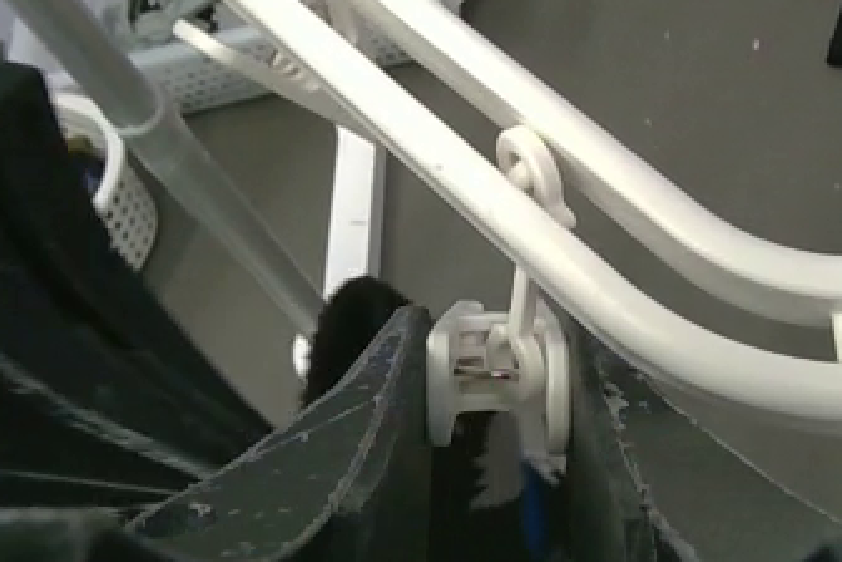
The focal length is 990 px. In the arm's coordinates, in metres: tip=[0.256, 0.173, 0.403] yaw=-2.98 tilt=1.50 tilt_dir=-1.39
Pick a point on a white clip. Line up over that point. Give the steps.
White clip: at (497, 362)
Going straight down, the gripper lands at: (504, 329)
Offset right in the picture ≈ 0.002 m
Offset up in the picture ≈ -0.011 m
Picture right, in the arm's axes = (cos(yaw), sin(yaw)) = (cos(-2.98), sin(-2.98)) = (-0.987, -0.161)
Picture up, in the arm's axes = (-sin(yaw), cos(yaw)) = (0.161, -0.987)
Move = offset right × picture right + offset up × picture up = 0.002 × (-0.987, -0.161) + (-0.011) × (0.161, -0.987) = (-0.004, 0.011) m
Target = tip + move = (0.256, 0.173) + (-0.004, 0.011) = (0.252, 0.184) m
Distance to move = √((-0.004)² + 0.011²) = 0.012 m
Lined up before moving (within 0.02 m)? 0.012 < 0.02, so yes
